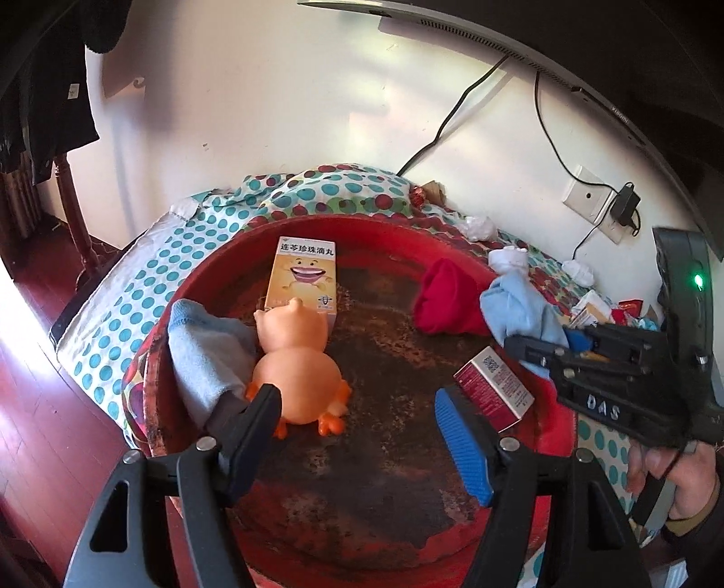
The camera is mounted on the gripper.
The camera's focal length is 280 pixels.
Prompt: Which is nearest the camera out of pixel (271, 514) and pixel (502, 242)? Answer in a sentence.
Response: It's pixel (271, 514).

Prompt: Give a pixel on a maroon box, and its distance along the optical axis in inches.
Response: (496, 386), 7.1 inches

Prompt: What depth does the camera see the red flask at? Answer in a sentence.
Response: I'd need a view that shows the red flask, and this one doesn't.

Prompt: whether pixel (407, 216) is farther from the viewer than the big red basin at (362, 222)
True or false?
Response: true

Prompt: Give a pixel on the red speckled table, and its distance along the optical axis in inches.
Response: This image doesn't seem to have a red speckled table in it.

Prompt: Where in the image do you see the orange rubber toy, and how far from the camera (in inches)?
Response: (297, 361), 5.7 inches

